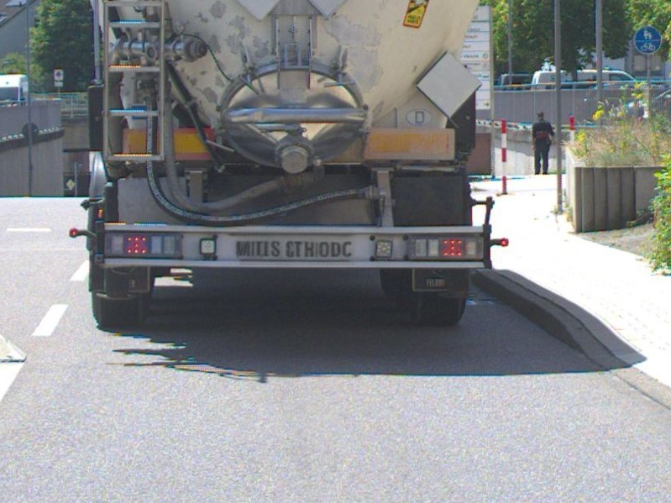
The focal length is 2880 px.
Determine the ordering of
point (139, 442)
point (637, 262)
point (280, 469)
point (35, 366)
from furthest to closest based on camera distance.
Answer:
point (637, 262)
point (35, 366)
point (139, 442)
point (280, 469)

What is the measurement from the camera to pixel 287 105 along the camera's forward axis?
54.9ft

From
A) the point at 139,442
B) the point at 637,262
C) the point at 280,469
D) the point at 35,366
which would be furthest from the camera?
the point at 637,262

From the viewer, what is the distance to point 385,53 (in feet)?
55.2

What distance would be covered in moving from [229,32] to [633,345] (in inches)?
123

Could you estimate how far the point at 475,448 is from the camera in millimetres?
12623

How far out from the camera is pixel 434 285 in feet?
63.7

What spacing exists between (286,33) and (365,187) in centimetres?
125

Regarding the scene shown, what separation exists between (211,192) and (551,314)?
3.99 m

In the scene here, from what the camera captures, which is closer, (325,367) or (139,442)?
(139,442)

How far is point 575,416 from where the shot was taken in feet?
45.8

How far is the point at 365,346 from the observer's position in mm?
17983

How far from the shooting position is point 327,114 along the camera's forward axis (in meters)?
16.4

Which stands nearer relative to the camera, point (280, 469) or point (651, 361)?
point (280, 469)

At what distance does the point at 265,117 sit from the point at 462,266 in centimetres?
147

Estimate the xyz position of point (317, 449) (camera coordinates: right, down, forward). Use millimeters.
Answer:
(-75, 859, 12622)

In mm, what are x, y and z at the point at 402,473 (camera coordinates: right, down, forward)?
(277, 903, 11832)

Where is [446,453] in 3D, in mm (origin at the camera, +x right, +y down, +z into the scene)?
(479, 868, 12457)

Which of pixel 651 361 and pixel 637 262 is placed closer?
pixel 651 361

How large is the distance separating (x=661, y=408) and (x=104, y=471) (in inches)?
142

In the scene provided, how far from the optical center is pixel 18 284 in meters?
23.6

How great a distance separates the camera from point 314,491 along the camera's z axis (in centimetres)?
1129

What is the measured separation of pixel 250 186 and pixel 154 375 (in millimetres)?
1790
